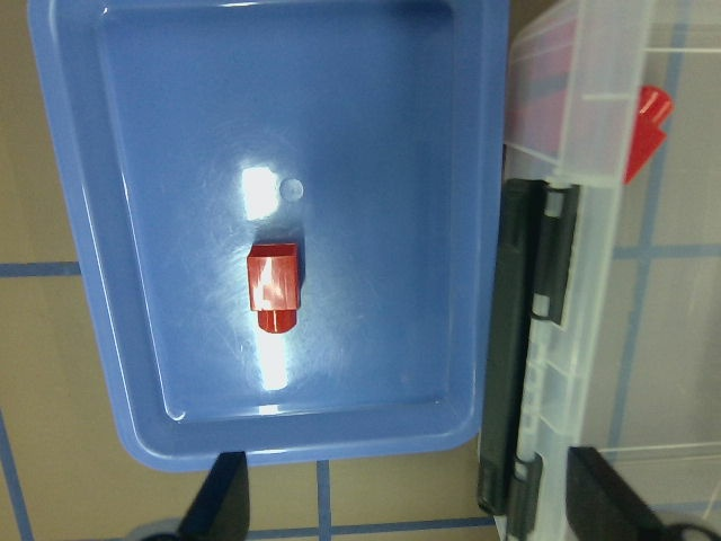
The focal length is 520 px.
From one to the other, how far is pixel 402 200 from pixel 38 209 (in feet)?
0.776

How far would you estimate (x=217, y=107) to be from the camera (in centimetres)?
32.5

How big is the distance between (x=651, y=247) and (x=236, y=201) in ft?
0.962

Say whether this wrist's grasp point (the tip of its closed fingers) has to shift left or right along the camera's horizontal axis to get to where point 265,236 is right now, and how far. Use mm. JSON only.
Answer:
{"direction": "left", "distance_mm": 79}

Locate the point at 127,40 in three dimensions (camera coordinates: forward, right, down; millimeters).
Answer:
(309, -140, -138)

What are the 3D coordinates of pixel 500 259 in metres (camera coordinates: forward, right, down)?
(0.228, 0.060, -0.006)

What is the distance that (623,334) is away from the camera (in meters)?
0.393

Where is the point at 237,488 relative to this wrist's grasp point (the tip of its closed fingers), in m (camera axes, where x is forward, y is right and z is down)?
(-0.027, -0.045, -0.002)

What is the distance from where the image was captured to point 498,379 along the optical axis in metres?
0.242

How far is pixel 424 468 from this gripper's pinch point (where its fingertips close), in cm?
28.2

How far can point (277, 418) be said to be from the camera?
1.288ft

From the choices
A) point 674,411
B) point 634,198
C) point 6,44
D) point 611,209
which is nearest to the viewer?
point 611,209

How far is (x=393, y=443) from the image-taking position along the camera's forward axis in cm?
37.9

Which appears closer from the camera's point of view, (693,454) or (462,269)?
(462,269)

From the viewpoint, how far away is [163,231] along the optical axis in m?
0.346

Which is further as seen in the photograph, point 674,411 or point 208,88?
point 674,411

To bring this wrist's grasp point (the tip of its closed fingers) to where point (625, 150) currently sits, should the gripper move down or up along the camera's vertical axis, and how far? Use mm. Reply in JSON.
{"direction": "up", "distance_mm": 99}

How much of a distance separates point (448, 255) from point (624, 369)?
17.1cm

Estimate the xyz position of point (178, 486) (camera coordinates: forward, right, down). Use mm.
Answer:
(409, -145, 167)

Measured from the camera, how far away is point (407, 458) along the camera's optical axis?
0.417 metres

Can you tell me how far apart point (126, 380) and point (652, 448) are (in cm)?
40.9

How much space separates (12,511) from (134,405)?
16.2cm

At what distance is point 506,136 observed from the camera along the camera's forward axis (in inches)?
12.86

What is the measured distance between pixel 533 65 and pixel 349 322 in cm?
20.2

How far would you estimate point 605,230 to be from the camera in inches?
7.42

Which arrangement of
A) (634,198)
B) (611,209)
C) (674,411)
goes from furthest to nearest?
(674,411), (634,198), (611,209)
